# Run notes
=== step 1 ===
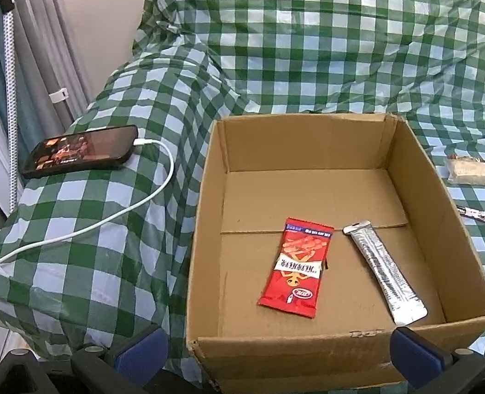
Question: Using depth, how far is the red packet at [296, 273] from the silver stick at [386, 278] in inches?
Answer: Around 4.2 in, point to point.

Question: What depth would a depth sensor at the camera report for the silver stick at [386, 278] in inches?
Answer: The depth is 14.3 in.

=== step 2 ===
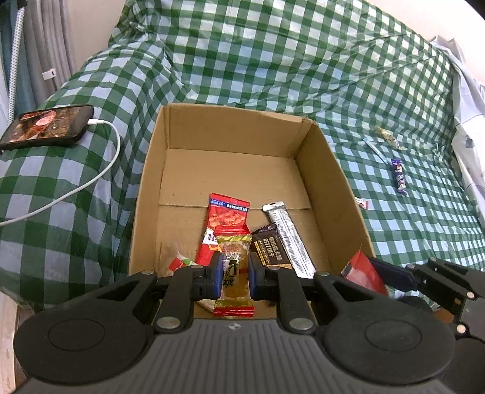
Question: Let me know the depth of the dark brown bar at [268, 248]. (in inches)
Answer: 12.2 in or so.

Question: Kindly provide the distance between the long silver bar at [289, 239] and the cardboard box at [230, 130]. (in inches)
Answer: roughly 8.4 in

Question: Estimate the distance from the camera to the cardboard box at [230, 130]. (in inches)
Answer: I'd say 15.3 in.

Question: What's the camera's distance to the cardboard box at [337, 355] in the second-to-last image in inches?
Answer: Roughly 10.1 in.

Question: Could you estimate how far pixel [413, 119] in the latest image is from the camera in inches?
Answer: It's 24.8 in away.

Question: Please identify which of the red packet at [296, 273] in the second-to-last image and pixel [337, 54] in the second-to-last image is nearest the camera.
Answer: It looks like the red packet at [296, 273] in the second-to-last image is nearer.

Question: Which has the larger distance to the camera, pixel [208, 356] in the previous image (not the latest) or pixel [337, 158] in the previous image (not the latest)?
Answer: Probably pixel [337, 158] in the previous image (not the latest).

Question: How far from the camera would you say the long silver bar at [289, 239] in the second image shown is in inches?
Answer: I'd estimate 13.0 in.

